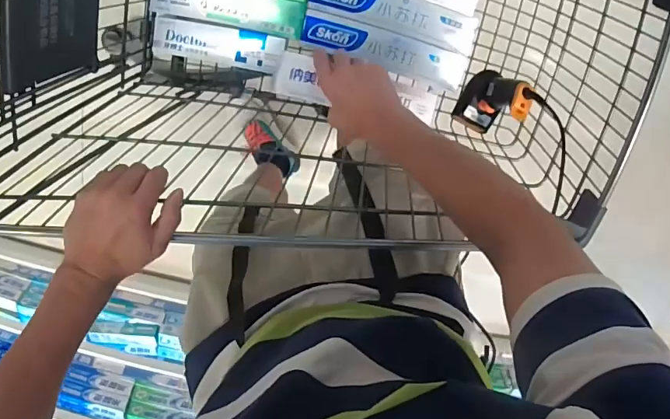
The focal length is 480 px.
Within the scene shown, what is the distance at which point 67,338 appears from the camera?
1.095 feet

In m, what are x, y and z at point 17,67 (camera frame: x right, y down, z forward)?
(-0.333, -0.158, 0.414)

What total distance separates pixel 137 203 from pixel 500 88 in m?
0.521

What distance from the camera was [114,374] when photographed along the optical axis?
1280 millimetres

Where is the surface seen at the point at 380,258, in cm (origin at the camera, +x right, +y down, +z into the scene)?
(4.9, 5.1, 50.8)

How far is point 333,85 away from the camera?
0.552 m

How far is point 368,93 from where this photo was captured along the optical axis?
516 mm

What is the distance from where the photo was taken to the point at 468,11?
61.7cm

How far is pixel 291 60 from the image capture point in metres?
0.572

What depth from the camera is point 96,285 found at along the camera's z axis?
364mm

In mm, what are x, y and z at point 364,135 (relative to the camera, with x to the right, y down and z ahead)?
(33, -80, 517)

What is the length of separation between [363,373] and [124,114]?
1.600 ft

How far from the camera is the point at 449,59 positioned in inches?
25.43

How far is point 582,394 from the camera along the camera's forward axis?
0.671ft
